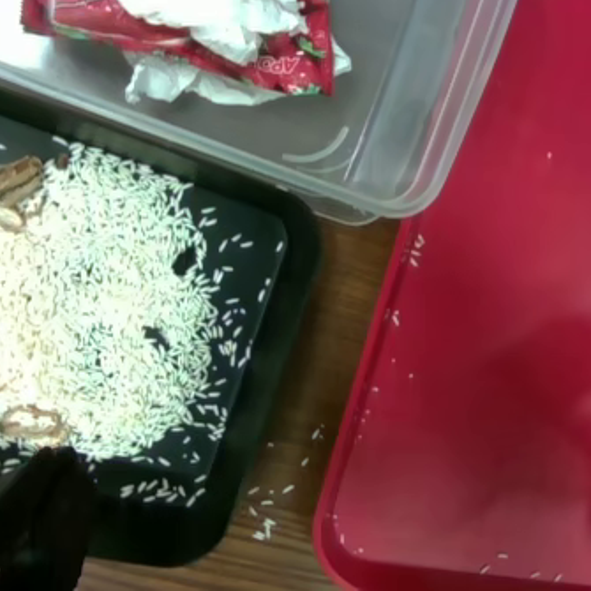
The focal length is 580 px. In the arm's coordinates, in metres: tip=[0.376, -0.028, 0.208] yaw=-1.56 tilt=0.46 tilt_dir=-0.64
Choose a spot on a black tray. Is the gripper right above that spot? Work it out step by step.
Black tray: pixel (260, 274)
Where the gripper would land: (249, 301)
Offset right in the image ≈ 0.006 m
Offset up in the image ≈ 0.014 m
Image right, in the arm's axes = (cos(yaw), sin(yaw)) = (cos(-1.56), sin(-1.56)) = (0.011, -1.000)
Image up, in the arm's axes = (-sin(yaw), cos(yaw)) = (1.000, 0.011)
Move = offset right × image right + offset up × image up = 0.006 × (0.011, -1.000) + 0.014 × (1.000, 0.011) = (0.014, -0.006) m
New position = tip + move = (0.376, -0.028) + (0.014, -0.006) = (0.390, -0.034) m
Length of the move = √(0.014² + (-0.006)²) = 0.015 m
Lined up (within 0.02 m)? 0.015 < 0.02, so yes
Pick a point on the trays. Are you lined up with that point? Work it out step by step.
Trays: pixel (411, 468)
Where the gripper would land: (249, 301)
Offset right in the image ≈ 0.095 m
Offset up in the image ≈ -0.104 m
Image right, in the arm's axes = (cos(yaw), sin(yaw)) = (cos(-1.56), sin(-1.56)) = (0.011, -1.000)
Image up, in the arm's axes = (-sin(yaw), cos(yaw)) = (1.000, 0.011)
Move = offset right × image right + offset up × image up = 0.095 × (0.011, -1.000) + (-0.104) × (1.000, 0.011) = (-0.103, -0.096) m
New position = tip + move = (0.376, -0.028) + (-0.103, -0.096) = (0.273, -0.124) m
Length of the move = √((-0.103)² + (-0.096)²) = 0.141 m
Lined up (within 0.02 m)? 0.141 ≥ 0.02, so no
